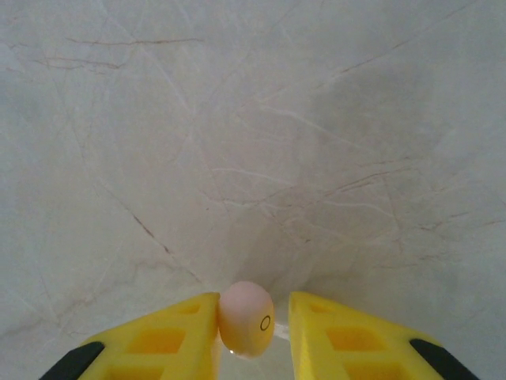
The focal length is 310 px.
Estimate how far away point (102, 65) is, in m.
0.097
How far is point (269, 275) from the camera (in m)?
0.094
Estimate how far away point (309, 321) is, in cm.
7.1
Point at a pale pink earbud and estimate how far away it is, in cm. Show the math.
Pixel: (245, 318)
Edge pixels: (246, 281), (246, 356)
Size in the image = 356 - 281 = 75 px
Physical size ≈ 2.0 cm
Depth = focal length · physical size / size in the image = 310 · 2.0 / 75 = 8.3 cm
